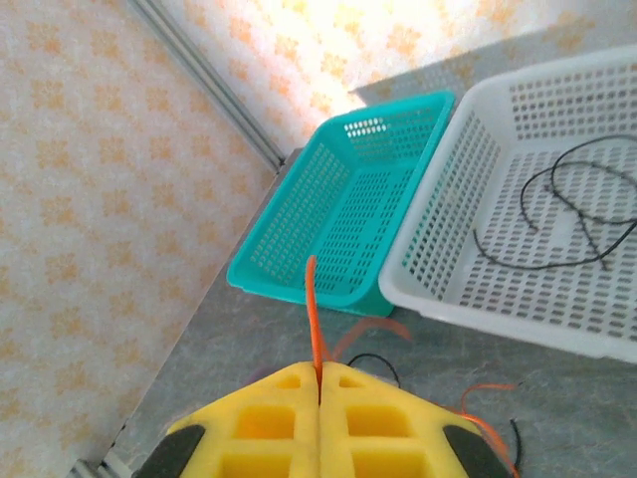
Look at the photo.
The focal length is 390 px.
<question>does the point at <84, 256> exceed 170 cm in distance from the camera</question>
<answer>no</answer>
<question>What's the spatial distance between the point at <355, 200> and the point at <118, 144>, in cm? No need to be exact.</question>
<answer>Estimated: 45 cm.</answer>
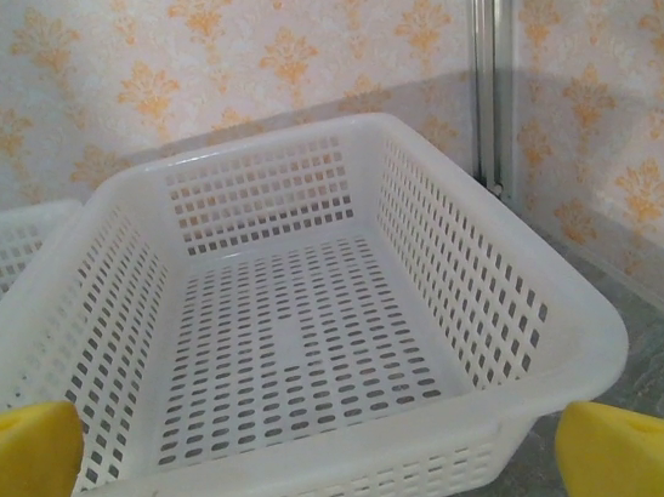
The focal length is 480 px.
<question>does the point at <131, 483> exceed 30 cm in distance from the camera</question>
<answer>no</answer>
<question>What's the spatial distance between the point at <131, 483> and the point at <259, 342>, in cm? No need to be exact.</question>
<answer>Estimated: 20 cm.</answer>
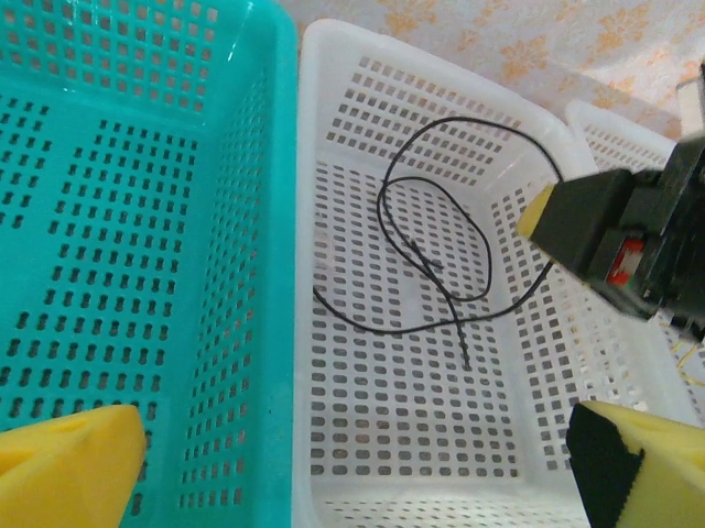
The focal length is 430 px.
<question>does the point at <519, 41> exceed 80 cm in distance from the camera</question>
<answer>no</answer>
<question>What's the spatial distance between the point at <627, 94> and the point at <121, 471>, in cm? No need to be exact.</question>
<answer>Estimated: 62 cm.</answer>
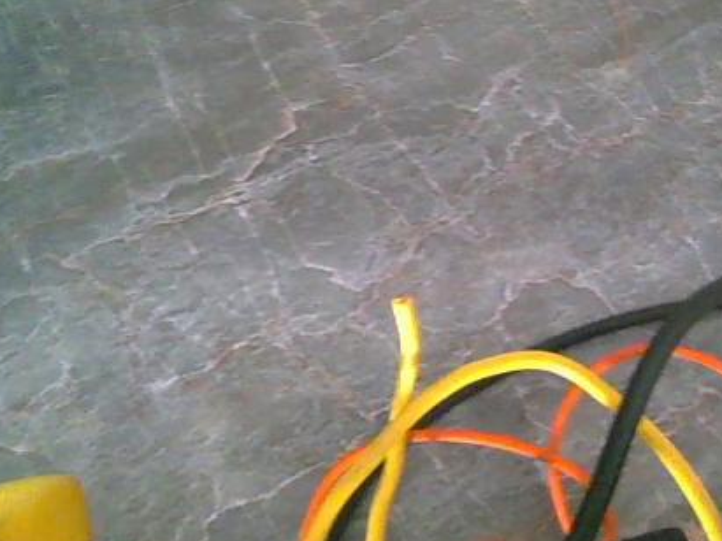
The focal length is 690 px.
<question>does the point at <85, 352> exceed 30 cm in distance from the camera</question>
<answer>no</answer>
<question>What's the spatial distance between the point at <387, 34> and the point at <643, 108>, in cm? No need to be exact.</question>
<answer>Estimated: 6 cm.</answer>
